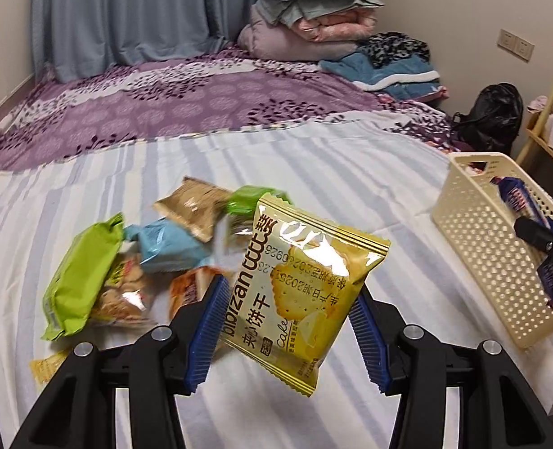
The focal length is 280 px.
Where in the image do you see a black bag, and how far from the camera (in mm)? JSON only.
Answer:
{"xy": [491, 114], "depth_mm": 721}

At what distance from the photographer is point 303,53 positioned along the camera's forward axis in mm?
1175

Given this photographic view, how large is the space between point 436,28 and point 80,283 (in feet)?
5.229

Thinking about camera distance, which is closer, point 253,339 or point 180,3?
point 253,339

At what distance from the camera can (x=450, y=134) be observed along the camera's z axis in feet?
2.862

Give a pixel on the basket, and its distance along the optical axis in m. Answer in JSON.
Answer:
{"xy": [486, 240], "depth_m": 0.273}

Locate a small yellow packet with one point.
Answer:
(47, 366)

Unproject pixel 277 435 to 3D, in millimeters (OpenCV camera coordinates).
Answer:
(-1, 176, 181)

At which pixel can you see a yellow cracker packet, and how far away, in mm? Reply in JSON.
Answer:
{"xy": [302, 276], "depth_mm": 103}

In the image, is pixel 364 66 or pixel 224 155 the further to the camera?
pixel 364 66

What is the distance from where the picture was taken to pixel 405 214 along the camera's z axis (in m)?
0.379

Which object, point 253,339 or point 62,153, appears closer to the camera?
point 253,339

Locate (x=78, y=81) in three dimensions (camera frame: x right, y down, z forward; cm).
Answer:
(-95.6, -66.4, 93.9)

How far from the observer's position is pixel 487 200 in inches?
10.11

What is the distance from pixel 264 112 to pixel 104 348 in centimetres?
75.1

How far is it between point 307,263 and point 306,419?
0.577 ft

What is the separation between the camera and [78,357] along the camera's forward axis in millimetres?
59

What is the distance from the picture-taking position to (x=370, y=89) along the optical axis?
105.2 cm

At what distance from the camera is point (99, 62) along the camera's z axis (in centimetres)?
97.1

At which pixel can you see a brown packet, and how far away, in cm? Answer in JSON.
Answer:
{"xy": [194, 204], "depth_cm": 30.2}

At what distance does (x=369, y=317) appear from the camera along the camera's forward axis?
0.279 ft

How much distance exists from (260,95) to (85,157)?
603mm

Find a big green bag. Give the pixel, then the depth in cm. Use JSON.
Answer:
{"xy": [81, 276], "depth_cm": 20.4}
